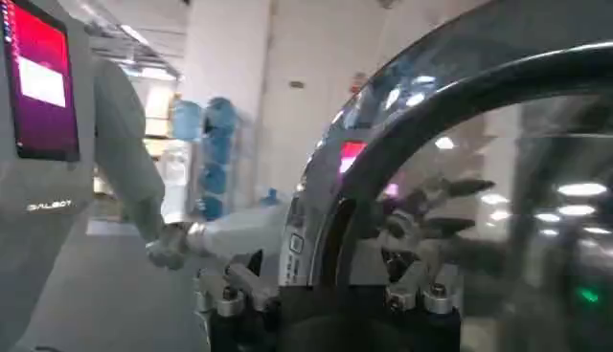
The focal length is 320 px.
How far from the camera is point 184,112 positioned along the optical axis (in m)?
2.413

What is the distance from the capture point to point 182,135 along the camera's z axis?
7.958ft

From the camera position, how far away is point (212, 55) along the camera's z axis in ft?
8.863

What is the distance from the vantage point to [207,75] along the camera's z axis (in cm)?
271.3

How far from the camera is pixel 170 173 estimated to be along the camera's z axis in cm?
242.7

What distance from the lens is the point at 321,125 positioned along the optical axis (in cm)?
276.9
